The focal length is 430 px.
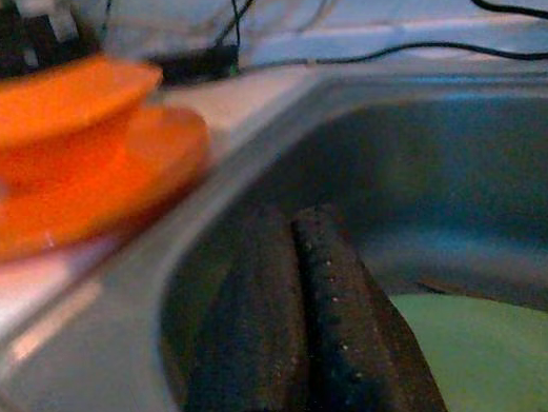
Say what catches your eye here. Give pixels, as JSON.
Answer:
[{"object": "green plate", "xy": [485, 358]}]

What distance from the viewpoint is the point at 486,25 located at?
0.403 metres

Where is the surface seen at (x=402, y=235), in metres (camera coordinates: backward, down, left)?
(-0.418, 0.029, -0.126)

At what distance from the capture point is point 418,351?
0.064 metres

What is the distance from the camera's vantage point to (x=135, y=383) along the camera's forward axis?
0.533 feet

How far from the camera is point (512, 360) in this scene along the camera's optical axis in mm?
304

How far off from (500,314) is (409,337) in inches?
12.89

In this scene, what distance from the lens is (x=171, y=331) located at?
200 mm

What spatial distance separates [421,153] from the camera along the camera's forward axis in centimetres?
38.8

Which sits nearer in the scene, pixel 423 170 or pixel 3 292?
pixel 3 292

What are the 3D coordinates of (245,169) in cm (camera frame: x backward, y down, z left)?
(-30.3, -2.7, 2.1)

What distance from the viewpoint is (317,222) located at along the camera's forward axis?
86mm

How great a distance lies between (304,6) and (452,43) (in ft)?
0.556

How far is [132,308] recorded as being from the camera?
0.198 metres

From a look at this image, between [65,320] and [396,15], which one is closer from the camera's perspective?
[65,320]

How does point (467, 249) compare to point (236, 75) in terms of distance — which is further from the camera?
point (236, 75)

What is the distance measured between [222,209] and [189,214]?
0.021 metres

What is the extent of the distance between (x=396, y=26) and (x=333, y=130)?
0.550 feet
